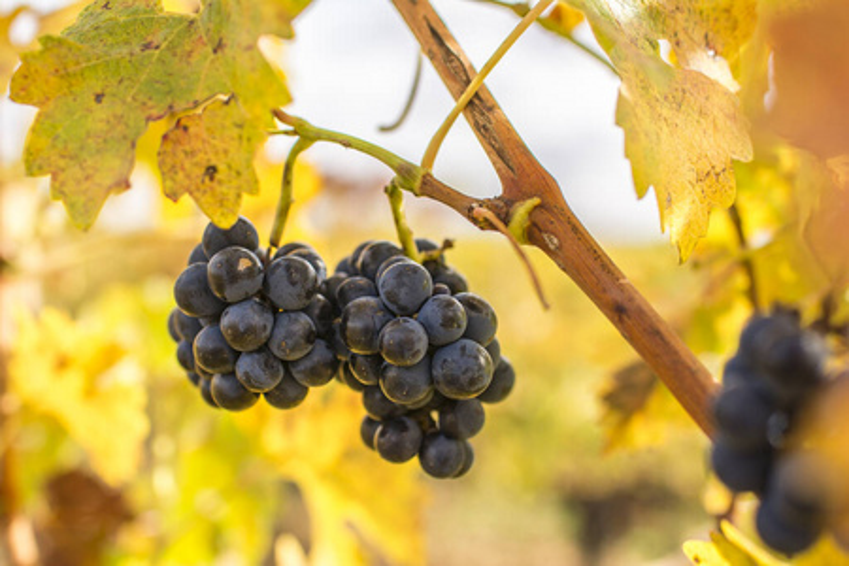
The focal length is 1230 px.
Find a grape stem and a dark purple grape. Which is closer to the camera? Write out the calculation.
Grape stem: pixel (287, 191), depth ≈ 38.3 cm
Dark purple grape: pixel (740, 466), depth ≈ 27.2 cm
Compare the depths: 27.2 < 38.3
Closer to the camera: dark purple grape
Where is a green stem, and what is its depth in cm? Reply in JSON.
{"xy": [355, 144], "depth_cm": 35.3}
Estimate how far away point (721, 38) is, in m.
0.38
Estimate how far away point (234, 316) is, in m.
0.36
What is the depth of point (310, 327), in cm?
36.7
